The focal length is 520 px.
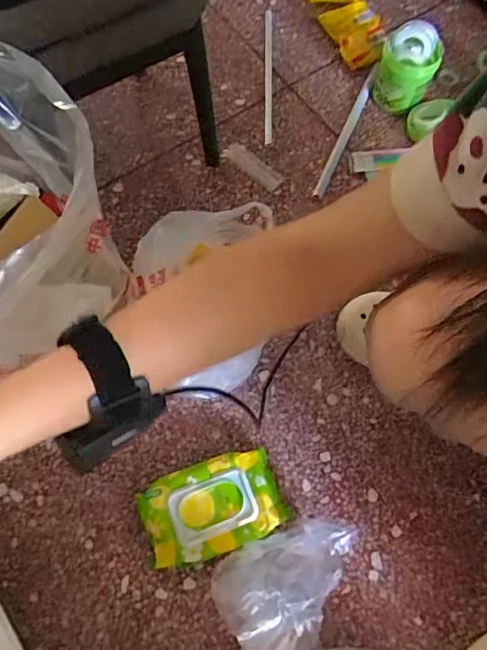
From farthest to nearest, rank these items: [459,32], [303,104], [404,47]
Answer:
[459,32] → [303,104] → [404,47]

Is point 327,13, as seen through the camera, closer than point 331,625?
No

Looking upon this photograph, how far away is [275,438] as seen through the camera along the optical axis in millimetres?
699

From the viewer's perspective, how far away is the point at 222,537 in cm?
60.4

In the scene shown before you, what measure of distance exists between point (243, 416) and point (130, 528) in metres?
0.20

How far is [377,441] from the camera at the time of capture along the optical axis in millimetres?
698

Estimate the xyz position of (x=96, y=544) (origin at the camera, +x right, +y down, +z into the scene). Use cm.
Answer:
(-18.0, 26.9, 63.8)

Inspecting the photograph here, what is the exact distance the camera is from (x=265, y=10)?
1113mm

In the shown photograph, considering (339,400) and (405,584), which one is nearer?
(405,584)

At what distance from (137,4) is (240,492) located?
556 millimetres

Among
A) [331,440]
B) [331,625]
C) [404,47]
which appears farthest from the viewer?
[404,47]

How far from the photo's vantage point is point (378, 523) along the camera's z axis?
661 millimetres

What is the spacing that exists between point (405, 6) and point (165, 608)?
1.22m

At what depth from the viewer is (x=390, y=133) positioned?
93.6 cm

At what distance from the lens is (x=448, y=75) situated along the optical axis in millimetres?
1002

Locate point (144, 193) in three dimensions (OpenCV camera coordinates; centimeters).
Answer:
(-16.3, -21.5, 85.7)

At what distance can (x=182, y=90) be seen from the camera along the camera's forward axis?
976 mm

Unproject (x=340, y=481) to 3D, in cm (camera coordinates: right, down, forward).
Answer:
(12.7, 20.3, 68.0)

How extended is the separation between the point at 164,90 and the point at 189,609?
84.8 centimetres

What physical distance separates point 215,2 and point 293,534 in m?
1.05

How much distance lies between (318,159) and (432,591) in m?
0.68

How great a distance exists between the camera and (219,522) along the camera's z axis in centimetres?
61.3

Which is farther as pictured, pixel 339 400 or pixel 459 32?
pixel 459 32
